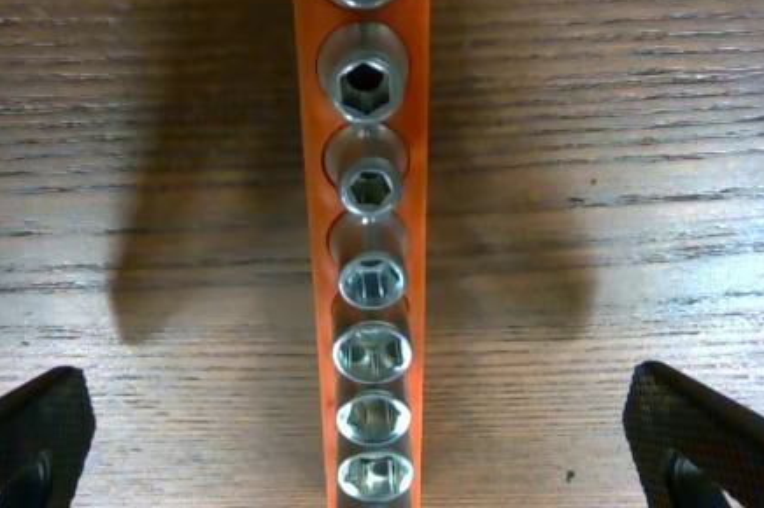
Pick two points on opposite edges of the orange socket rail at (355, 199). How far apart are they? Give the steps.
Actual size ≈ 1.6 cm
Opposite edges: (309, 199), (424, 199)
Apparent size = 424 - 309 = 115 px
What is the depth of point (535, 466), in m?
0.120
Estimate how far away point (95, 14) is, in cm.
7.8
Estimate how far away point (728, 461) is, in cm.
7.1
